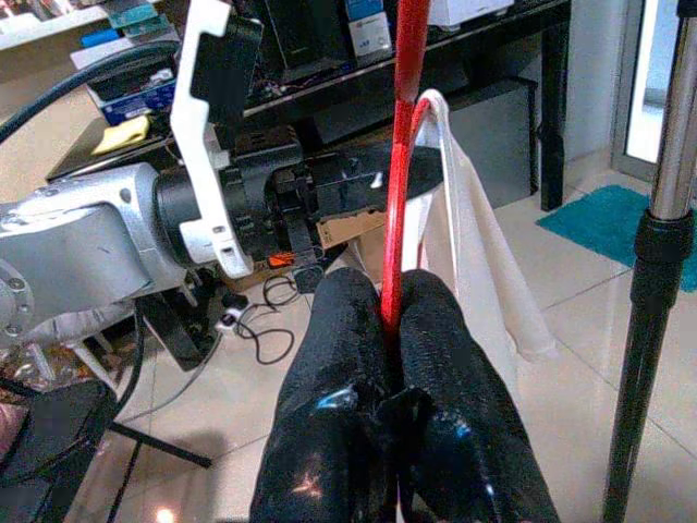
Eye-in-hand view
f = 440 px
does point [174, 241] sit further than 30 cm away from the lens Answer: no
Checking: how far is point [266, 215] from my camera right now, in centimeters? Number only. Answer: 18.8
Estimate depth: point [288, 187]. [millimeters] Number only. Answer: 189
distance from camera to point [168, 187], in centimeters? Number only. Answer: 19.1
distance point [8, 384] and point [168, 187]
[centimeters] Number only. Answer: 104.4
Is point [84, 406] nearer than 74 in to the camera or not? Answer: yes
